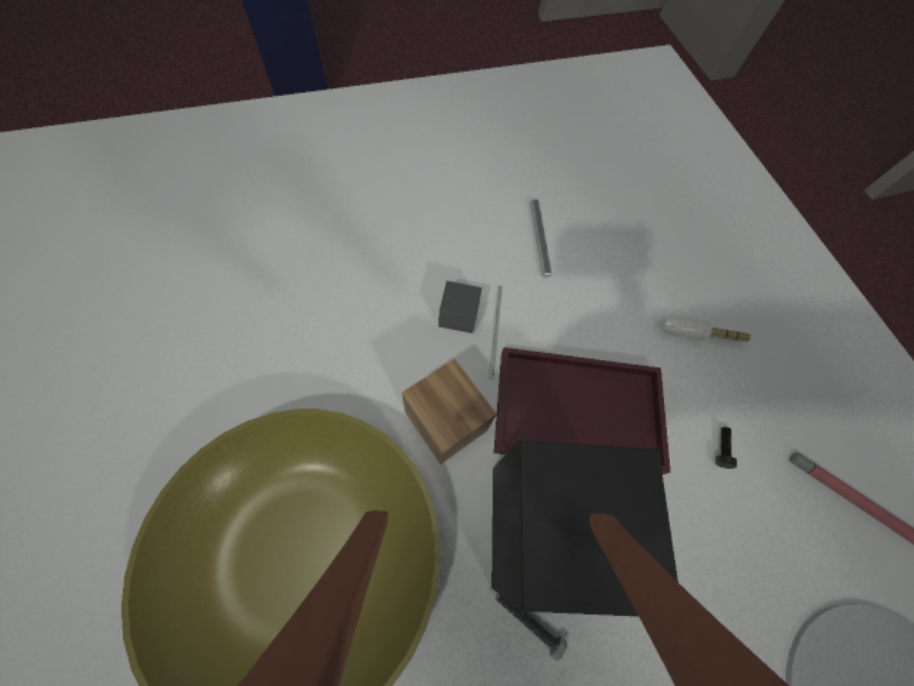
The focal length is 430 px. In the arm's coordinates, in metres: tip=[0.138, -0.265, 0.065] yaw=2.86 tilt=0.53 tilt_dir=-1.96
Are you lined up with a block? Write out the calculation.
Block: at (447, 410)
Spot straight below the gripper: (460, 527)
Gap right in the picture ~ -0.010 m
Gap up in the picture ~ 0.056 m
Picture right, in the arm's axes = (cos(yaw), sin(yaw)) = (cos(2.86), sin(2.86)) = (-0.961, 0.278)
Picture up, in the arm's axes = (-sin(yaw), cos(yaw)) = (-0.278, -0.961)
Move = gap right * picture right + gap up * picture up = -0.010 * (-0.961, 0.278) + 0.056 * (-0.278, -0.961) = (-0.006, -0.057) m
Goal = tip + move = (0.138, -0.265) + (-0.006, -0.057) = (0.132, -0.322) m
Length of the move = sqrt((-0.006)**2 + (-0.057)**2) = 0.057 m
Lined up (within 0.02 m)? 0.057 >= 0.02, so no
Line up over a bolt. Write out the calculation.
Bolt: at (537, 629)
Spot straight below the gripper: (460, 527)
Gap right in the picture ~ 0.041 m
Gap up in the picture ~ -0.048 m
Picture right, in the arm's axes = (cos(yaw), sin(yaw)) = (cos(2.86), sin(2.86)) = (-0.961, 0.278)
Picture up, in the arm's axes = (-sin(yaw), cos(yaw)) = (-0.278, -0.961)
Move = gap right * picture right + gap up * picture up = 0.041 * (-0.961, 0.278) + (-0.048) * (-0.278, -0.961) = (-0.026, 0.058) m
Goal = tip + move = (0.138, -0.265) + (-0.026, 0.058) = (0.112, -0.207) m
Length of the move = sqrt((-0.026)**2 + 0.058**2) = 0.064 m
Lined up to begin with (within 0.02 m)? 0.064 >= 0.02, so no
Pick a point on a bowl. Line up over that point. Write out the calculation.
Bowl: at (273, 549)
Spot straight below the gripper: (460, 527)
Gap right in the picture ~ -0.100 m
Gap up in the picture ~ -0.013 m
Picture right, in the arm's axes = (cos(yaw), sin(yaw)) = (cos(2.86), sin(2.86)) = (-0.961, 0.278)
Picture up, in the arm's axes = (-sin(yaw), cos(yaw)) = (-0.278, -0.961)
Move = gap right * picture right + gap up * picture up = -0.100 * (-0.961, 0.278) + (-0.013) * (-0.278, -0.961) = (0.100, -0.015) m
Goal = tip + move = (0.138, -0.265) + (0.100, -0.015) = (0.238, -0.280) m
Length of the move = sqrt(0.100**2 + (-0.015)**2) = 0.101 m
Lined up to begin with (within 0.02 m)? 0.101 >= 0.02, so no
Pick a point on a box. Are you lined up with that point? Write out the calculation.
Box: at (557, 532)
Spot straight below the gripper: (460, 527)
Gap right in the picture ~ 0.034 m
Gap up in the picture ~ -0.003 m
Picture right, in the arm's axes = (cos(yaw), sin(yaw)) = (cos(2.86), sin(2.86)) = (-0.961, 0.278)
Picture up, in the arm's axes = (-sin(yaw), cos(yaw)) = (-0.278, -0.961)
Move = gap right * picture right + gap up * picture up = 0.034 * (-0.961, 0.278) + (-0.003) * (-0.278, -0.961) = (-0.032, 0.012) m
Goal = tip + move = (0.138, -0.265) + (-0.032, 0.012) = (0.106, -0.253) m
Length of the move = sqrt((-0.032)**2 + 0.012**2) = 0.034 m
Lined up (within 0.02 m)? 0.034 >= 0.02, so no
